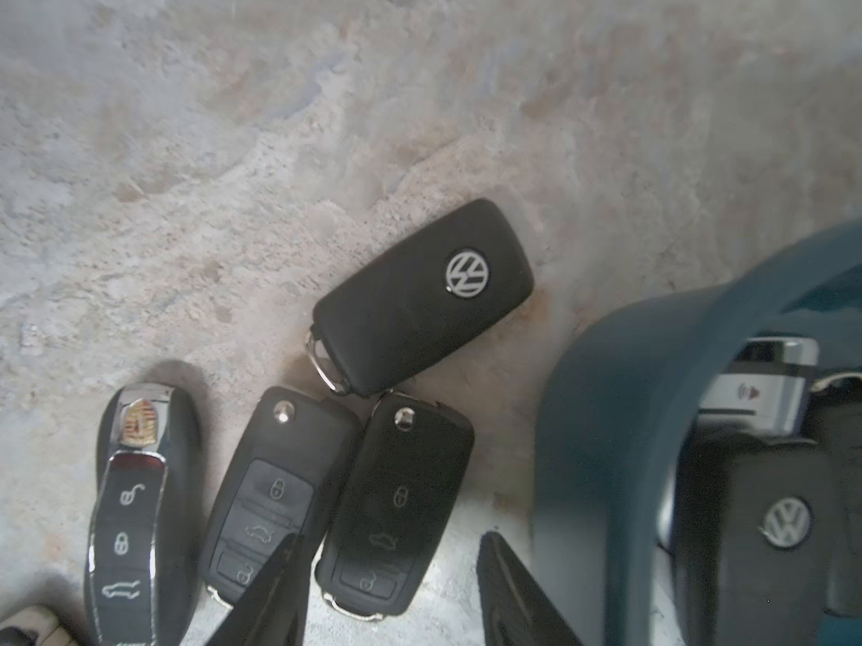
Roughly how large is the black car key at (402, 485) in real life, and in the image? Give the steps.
Actual span ≈ 6.6 cm
Opposite edges: (355, 616), (432, 405)
Span in pixels = sqrt((432 - 355)^2 + (616 - 405)^2) = 225 px
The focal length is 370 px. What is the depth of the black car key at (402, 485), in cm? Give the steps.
Distance = focal length * actual span / span in pixels = 370 * 6.6 / 225 = 10.9 cm
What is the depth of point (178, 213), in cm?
12.4
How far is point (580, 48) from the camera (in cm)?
12.2
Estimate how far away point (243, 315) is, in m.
0.125
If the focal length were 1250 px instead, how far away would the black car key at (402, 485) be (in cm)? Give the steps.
Distance = focal length * actual span / span in pixels = 1250 * 6.6 / 225 = 36.7 cm
